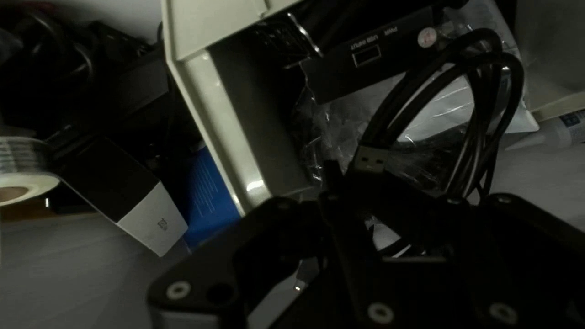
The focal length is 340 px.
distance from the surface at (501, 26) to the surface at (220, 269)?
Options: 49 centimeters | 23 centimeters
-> 23 centimeters
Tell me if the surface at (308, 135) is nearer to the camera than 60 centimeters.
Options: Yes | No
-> Yes
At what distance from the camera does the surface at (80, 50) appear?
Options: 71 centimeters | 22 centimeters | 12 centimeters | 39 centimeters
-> 22 centimeters
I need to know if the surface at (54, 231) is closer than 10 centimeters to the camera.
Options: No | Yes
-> No
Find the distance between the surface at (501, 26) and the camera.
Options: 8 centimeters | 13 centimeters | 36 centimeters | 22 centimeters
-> 22 centimeters
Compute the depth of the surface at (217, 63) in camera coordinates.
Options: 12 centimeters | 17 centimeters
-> 17 centimeters
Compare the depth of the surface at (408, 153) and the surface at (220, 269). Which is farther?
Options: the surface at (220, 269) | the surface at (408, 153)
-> the surface at (408, 153)
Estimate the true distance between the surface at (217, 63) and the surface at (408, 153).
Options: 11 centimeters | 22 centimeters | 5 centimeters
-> 22 centimeters
